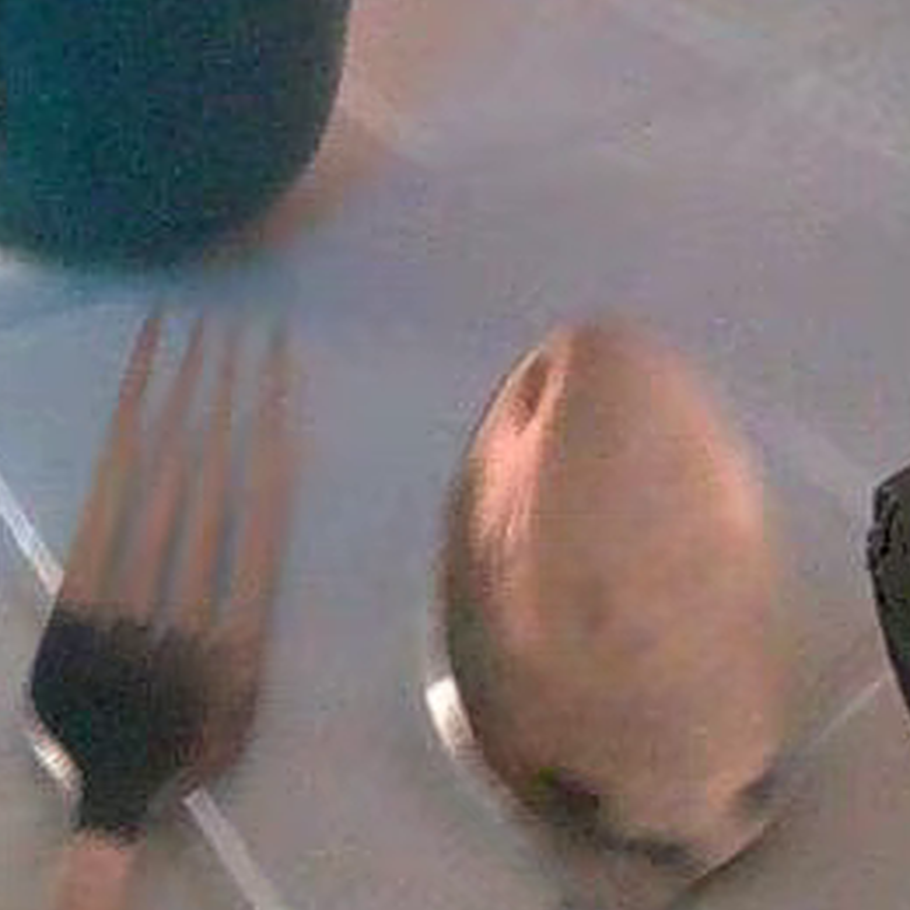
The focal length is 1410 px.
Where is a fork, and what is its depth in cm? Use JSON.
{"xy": [155, 638], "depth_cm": 14.3}
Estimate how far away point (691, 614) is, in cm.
14.2
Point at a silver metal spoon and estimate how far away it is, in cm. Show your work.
Position in the image: (607, 554)
Endpoints: (493, 786), (773, 801)
Apparent size = sqrt((773 - 493)^2 + (801 - 786)^2) = 280 px
Actual size ≈ 2.7 cm
Depth = focal length * actual size / apparent size = 1410 * 2.7 / 280 = 13.6 cm
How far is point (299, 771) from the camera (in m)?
0.13
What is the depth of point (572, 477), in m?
0.15
